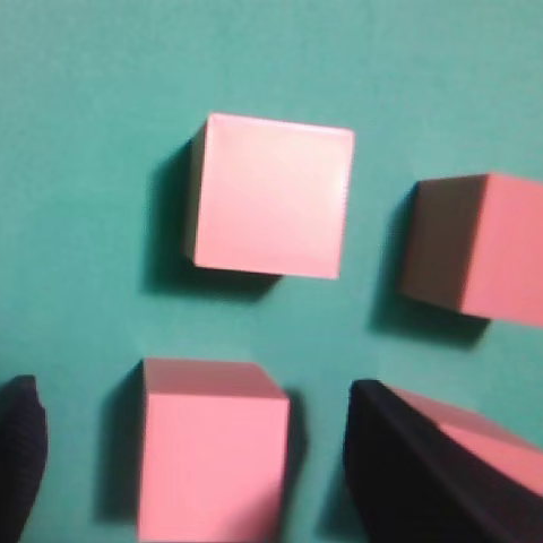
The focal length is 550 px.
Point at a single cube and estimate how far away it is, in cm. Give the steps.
Location: (214, 447)
Opposite edges: (141, 449), (287, 455)
Size in pixels = sqrt((287 - 141)^2 + (455 - 449)^2) = 146 px
Real size: about 3.0 cm
Depth = focal length * real size / size in pixels = 550 * 3.0 / 146 = 11.3 cm
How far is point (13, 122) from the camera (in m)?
0.14
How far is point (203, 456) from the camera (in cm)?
11.4
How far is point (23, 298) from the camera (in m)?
0.14
